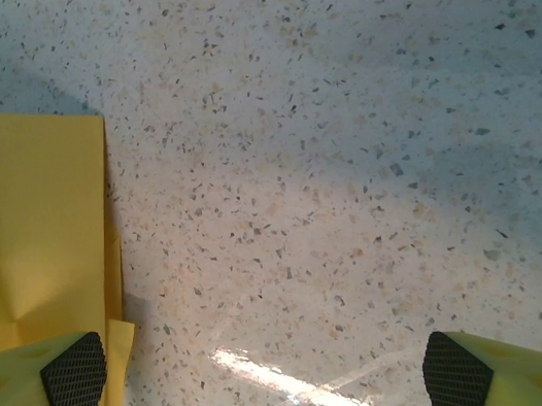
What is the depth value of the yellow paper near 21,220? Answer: 184 millimetres
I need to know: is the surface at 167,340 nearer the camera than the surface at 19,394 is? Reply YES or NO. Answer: NO
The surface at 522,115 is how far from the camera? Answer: 125 millimetres
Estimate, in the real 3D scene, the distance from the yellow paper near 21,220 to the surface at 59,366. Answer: 136 millimetres
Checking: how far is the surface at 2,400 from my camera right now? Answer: 60 millimetres
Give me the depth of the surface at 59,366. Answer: 74 millimetres
